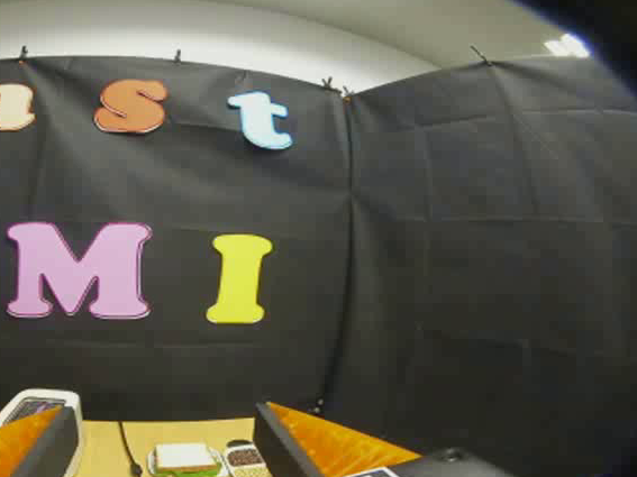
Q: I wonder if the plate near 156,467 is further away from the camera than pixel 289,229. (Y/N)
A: N
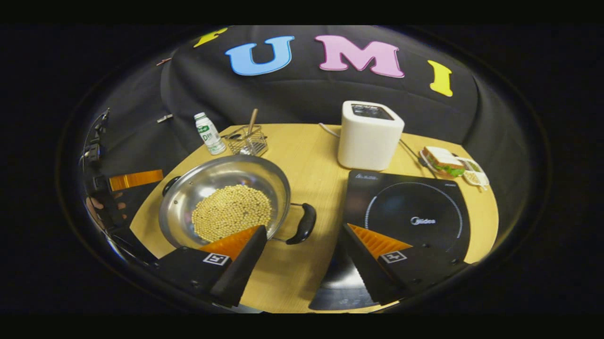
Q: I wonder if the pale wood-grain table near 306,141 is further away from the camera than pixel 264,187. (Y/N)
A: Y
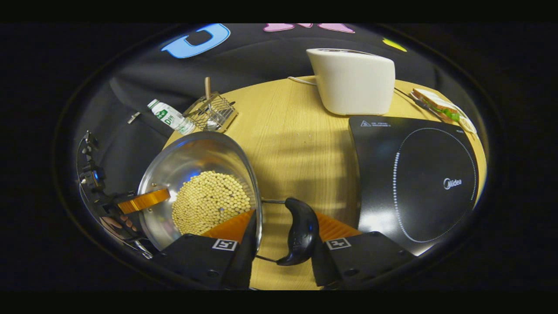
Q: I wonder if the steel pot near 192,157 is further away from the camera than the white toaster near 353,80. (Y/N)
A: Y
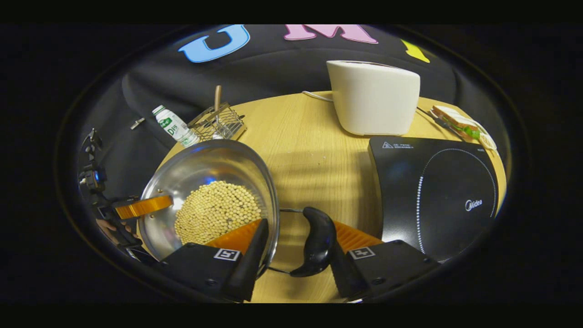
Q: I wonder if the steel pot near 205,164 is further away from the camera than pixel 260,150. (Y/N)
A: N
